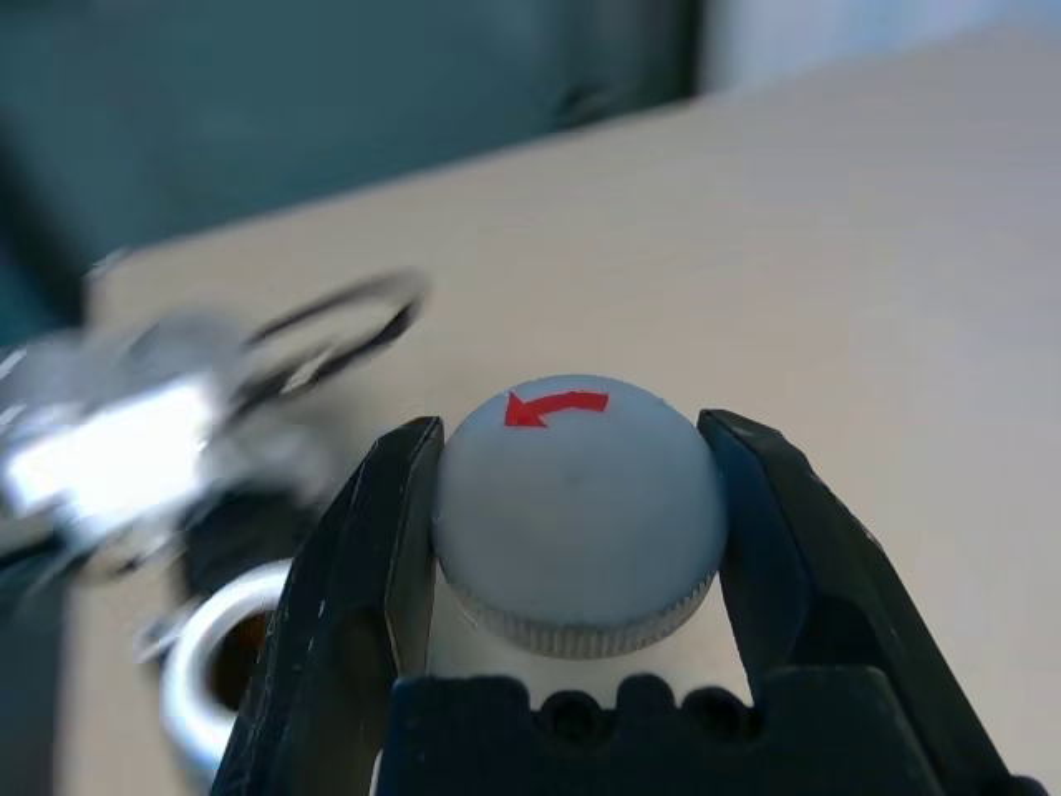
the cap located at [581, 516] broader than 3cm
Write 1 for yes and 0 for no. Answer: 1
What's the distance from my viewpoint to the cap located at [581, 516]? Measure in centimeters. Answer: 10.3cm
